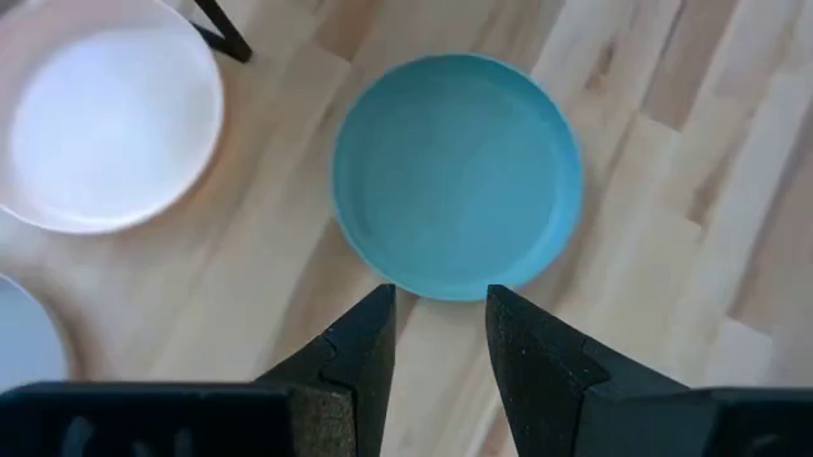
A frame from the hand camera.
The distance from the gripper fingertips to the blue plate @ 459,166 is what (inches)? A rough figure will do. Estimated at 9 in.
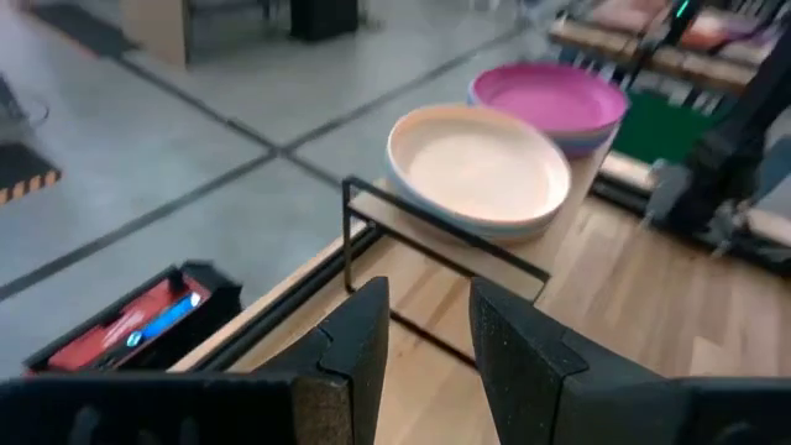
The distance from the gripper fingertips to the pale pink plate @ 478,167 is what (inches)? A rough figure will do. Estimated at 13 in.
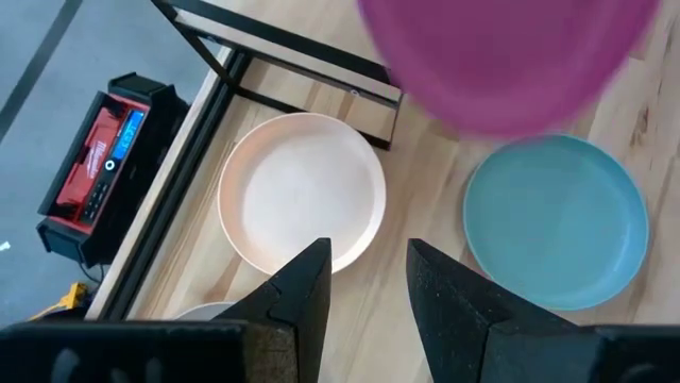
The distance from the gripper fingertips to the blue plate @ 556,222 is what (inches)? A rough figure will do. Estimated at 14 in.
